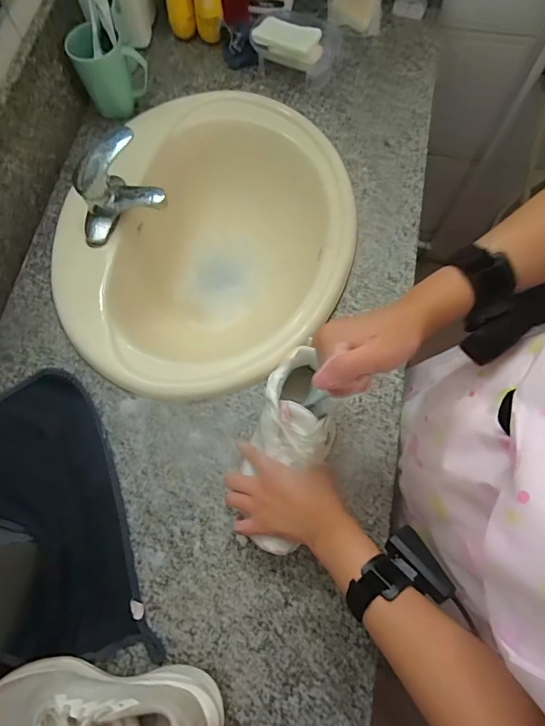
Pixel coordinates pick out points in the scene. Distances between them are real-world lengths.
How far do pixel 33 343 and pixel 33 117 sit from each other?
0.33 metres

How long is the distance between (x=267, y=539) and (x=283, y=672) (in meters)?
0.15

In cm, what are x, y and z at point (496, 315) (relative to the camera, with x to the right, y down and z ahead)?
(19.4, -4.1, 39.3)

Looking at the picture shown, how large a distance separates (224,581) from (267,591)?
0.05m

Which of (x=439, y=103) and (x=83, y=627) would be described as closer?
(x=83, y=627)

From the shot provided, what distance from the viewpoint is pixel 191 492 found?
1.847 ft

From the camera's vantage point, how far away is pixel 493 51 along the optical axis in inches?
34.64

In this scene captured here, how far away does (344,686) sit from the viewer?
0.48 metres

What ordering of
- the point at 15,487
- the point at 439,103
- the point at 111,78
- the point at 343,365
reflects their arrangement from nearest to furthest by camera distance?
the point at 343,365, the point at 15,487, the point at 111,78, the point at 439,103

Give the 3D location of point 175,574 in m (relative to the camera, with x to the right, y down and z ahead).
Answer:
(-0.118, 0.258, 0.530)

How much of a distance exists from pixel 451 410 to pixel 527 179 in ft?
3.33

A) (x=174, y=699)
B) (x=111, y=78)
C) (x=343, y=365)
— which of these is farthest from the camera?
(x=111, y=78)

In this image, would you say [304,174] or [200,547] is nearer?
[200,547]

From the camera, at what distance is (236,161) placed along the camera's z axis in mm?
767

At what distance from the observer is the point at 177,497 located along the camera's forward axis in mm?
561

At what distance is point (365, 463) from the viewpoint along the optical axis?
569 mm

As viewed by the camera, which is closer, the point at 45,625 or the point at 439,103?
the point at 45,625

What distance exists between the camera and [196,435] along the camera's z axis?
0.59 metres

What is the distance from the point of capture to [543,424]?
0.27m

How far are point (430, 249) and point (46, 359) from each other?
116.5 cm

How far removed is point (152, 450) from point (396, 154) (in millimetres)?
594

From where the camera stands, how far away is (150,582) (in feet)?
1.73

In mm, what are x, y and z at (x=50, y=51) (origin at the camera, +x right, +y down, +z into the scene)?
(-328, -459, 660)
